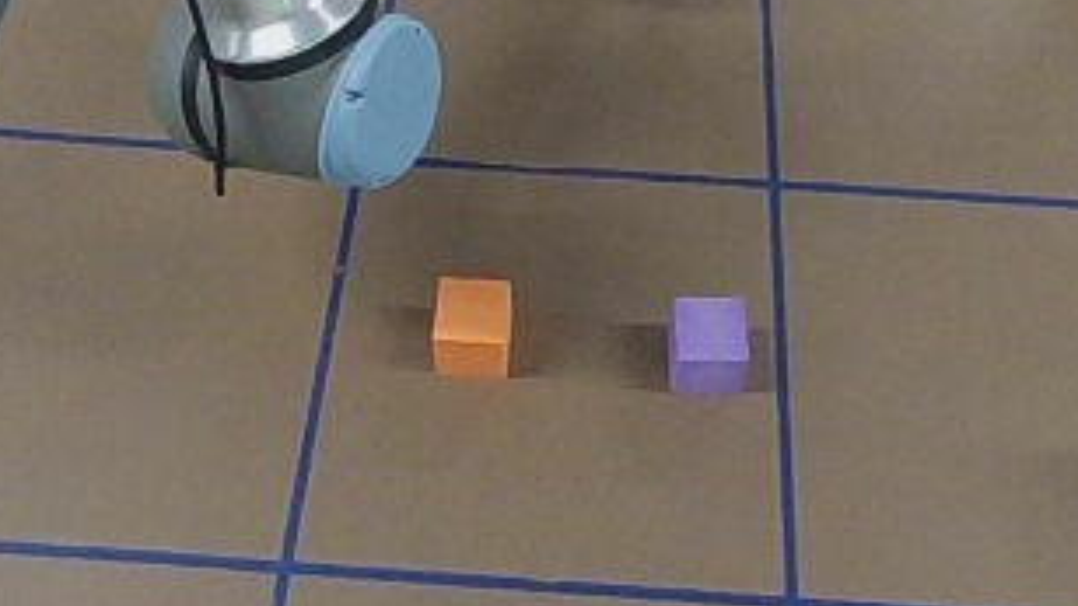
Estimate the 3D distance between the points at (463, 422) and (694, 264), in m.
0.261
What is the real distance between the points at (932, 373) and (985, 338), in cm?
6.5
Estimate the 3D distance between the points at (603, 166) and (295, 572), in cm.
47.4
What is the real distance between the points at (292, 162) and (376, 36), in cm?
10.6
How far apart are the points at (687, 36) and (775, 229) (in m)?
0.251
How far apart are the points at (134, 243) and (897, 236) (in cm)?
70.7
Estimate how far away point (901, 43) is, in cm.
133.9
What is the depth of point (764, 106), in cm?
128.9
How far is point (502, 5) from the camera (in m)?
1.367
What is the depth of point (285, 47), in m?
0.796
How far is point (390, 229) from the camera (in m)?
1.199
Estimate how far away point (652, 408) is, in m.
1.097
